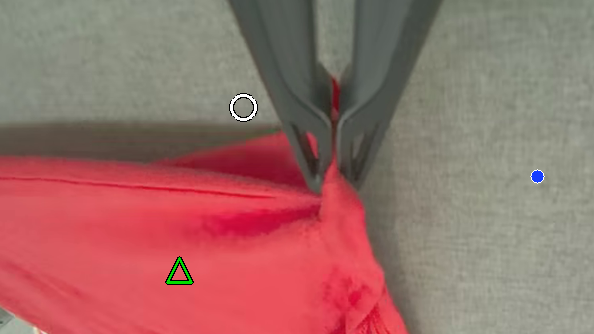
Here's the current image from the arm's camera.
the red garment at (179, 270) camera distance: 19 cm
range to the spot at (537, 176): 11 cm
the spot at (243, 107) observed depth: 15 cm
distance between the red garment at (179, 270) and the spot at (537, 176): 16 cm
